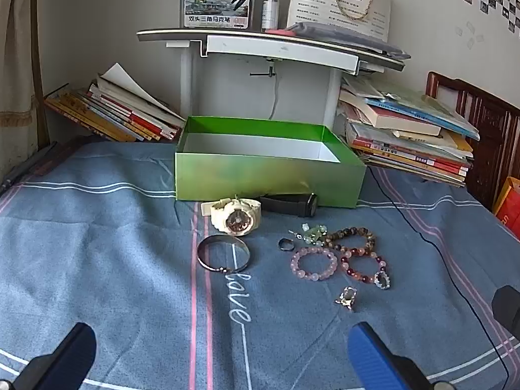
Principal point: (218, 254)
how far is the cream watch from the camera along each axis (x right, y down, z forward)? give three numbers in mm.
22, -21, 364
